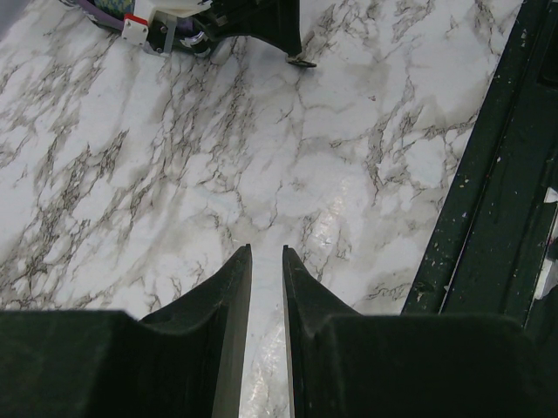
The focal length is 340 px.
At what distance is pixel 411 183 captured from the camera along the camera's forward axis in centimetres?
33.9

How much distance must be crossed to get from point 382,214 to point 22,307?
0.405m

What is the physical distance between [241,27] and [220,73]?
0.339ft

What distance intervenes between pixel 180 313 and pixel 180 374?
0.086ft

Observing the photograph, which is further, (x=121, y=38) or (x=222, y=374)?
(x=121, y=38)

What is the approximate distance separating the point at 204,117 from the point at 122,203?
14.1cm

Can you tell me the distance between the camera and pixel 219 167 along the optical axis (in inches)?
15.23

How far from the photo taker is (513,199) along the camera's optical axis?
31.7 cm

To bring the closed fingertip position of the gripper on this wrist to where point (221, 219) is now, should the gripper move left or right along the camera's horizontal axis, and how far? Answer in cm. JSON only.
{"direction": "left", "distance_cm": 5.8}

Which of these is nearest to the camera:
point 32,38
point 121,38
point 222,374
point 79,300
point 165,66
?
point 222,374

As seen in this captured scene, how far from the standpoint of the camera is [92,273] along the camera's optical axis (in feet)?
1.228

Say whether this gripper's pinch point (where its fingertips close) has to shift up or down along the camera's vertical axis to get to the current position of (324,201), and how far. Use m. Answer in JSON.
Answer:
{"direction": "up", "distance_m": 0.030}

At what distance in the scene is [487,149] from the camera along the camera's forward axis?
0.337 m

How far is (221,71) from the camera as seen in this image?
432 millimetres

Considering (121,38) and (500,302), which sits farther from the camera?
(121,38)

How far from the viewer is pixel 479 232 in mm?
314

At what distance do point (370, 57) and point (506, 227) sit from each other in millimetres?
237

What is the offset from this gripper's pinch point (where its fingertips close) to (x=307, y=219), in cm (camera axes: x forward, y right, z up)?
(19.8, 3.3, 1.3)

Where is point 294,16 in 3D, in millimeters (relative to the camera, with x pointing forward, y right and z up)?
(359, 14, 209)

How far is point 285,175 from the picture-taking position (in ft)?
1.206

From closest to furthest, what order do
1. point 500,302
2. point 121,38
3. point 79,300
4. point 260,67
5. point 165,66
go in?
point 500,302
point 79,300
point 260,67
point 165,66
point 121,38

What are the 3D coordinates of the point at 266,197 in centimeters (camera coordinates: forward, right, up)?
(36.4, -1.6, 1.7)

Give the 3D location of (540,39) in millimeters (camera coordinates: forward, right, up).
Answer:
(362, 278, 186)

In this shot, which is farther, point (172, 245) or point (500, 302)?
point (172, 245)

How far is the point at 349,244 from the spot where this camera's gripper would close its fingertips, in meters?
0.196

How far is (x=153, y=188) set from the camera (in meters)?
0.395
